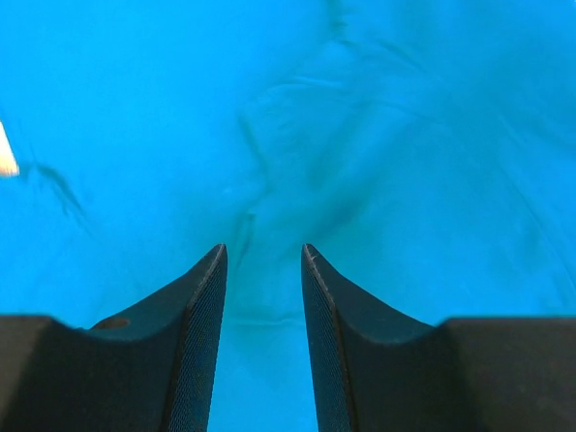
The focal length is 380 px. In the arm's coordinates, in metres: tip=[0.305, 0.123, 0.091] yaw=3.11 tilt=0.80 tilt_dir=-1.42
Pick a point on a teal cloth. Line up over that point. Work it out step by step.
Teal cloth: pixel (375, 114)
Where the gripper would land: (288, 225)
Offset right in the picture ≈ 0.047 m
Offset up in the picture ≈ 0.062 m
Picture right, in the arm's axes = (cos(yaw), sin(yaw)) = (cos(3.11), sin(3.11)) = (-1.000, 0.032)
Picture up, in the arm's axes = (-sin(yaw), cos(yaw)) = (-0.032, -1.000)
Move = offset right × picture right + offset up × picture up = 0.047 × (-1.000, 0.032) + 0.062 × (-0.032, -1.000) = (-0.049, -0.060) m
Target = tip + move = (0.305, 0.123) + (-0.049, -0.060) = (0.256, 0.063) m
Distance to move = √((-0.049)² + (-0.060)²) = 0.077 m
Lined up to begin with (within 0.02 m)? 0.077 ≥ 0.02, so no
